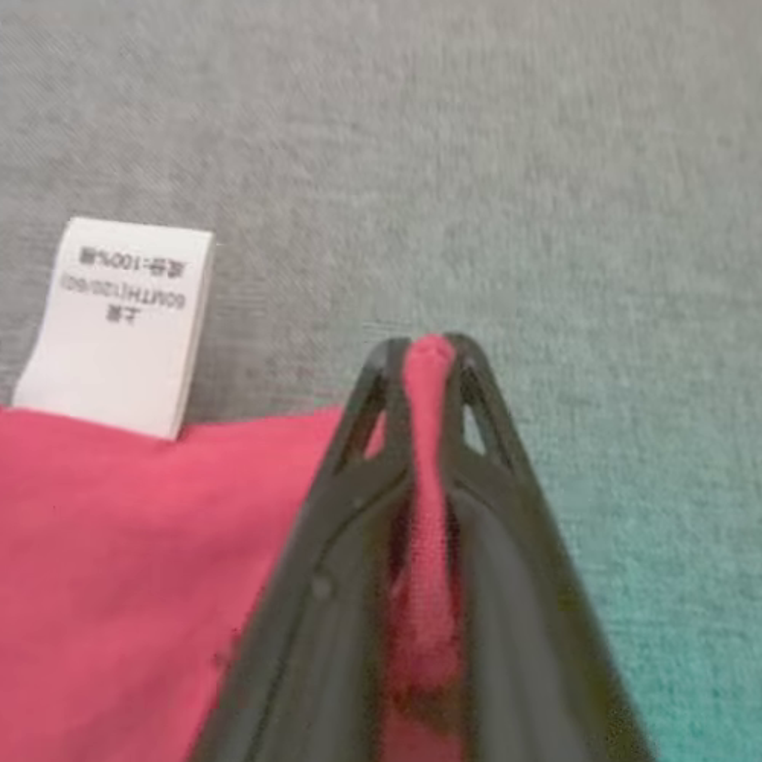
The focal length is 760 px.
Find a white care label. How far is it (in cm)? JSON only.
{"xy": [118, 326], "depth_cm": 11.6}
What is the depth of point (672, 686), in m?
0.111
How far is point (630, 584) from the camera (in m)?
0.118
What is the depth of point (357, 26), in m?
0.179
